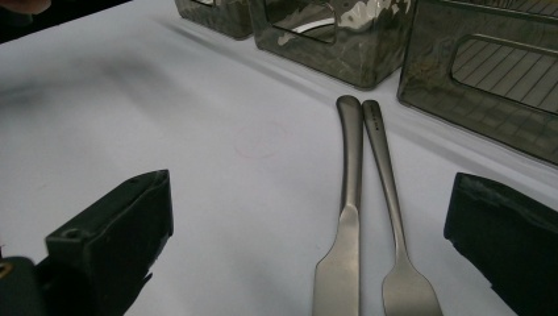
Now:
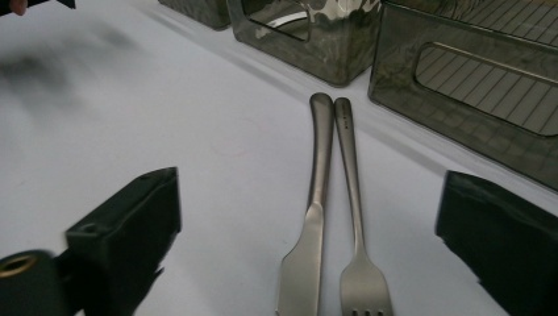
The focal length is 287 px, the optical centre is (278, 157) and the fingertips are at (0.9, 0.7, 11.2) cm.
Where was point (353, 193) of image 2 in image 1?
[390, 194]
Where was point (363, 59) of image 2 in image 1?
[391, 62]
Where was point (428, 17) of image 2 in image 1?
[468, 7]
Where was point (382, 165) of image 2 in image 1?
[418, 166]
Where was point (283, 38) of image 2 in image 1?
[307, 43]
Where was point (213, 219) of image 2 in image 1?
[237, 223]
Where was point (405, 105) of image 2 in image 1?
[439, 106]
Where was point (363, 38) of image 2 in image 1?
[391, 40]
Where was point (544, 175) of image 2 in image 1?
out of view
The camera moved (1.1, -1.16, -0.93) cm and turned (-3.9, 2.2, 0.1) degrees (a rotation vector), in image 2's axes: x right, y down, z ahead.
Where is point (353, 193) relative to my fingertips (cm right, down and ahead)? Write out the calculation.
In image 1: (390, 194)
Lens distortion: small
With the camera's turn undone = (390, 194) rotated by (3.9, -2.2, -0.1) degrees = (377, 174)
Parallax in x = 377 - 353 = 24 px
Pixels from centre = 377 - 278 = 99 px
Depth = (focal length · move right - pixels from centre · move ahead) / parallax = (287 · 1.1 - 99 · (-0.93)) / 24 = (315.7 - (-92.07)) / 24 = 407.77 / 24 = 17.0 cm
Right of the camera = (x - centre x) · depth / focal length = (353 - 278) · 17.0 / 287 = 4.4 cm
Down from the camera = (y - centre y) · depth / focal length = (193 - 157) · 17.0 / 287 = 2.1 cm
Offset = (right, down, depth) - fingertips = (4.4, 2.1, 17.0) - (0.9, 0.7, 11.2) = (3.5, 1.4, 5.8) cm
Between the fingers? no
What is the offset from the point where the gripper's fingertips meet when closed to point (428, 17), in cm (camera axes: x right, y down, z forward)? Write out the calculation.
In image 1: (468, 7)
Lens distortion: small
With the camera's turn undone = (468, 7) rotated by (3.9, -2.2, -0.1) degrees = (459, -15)
Parallax in y = -15 - 17 = -32 px
Pixels from centre = -15 - 157 = -172 px
Depth = (focal length · move down - pixels from centre · move ahead) / parallax = (287 · (-1.16) - (-172) · (-0.93)) / (-32) = (-332.92 - 159.96) / (-32) = -492.88 / (-32) = 15.4 cm
Right of the camera = (x - centre x) · depth / focal length = (428 - 278) · 15.4 / 287 = 8.0 cm
Down from the camera = (y - centre y) · depth / focal length = (17 - 157) · 15.4 / 287 = -7.5 cm
Offset = (right, down, depth) - fingertips = (8.0, -7.5, 15.4) - (0.9, 0.7, 11.2) = (7.1, -8.2, 4.2) cm
Between the fingers? no
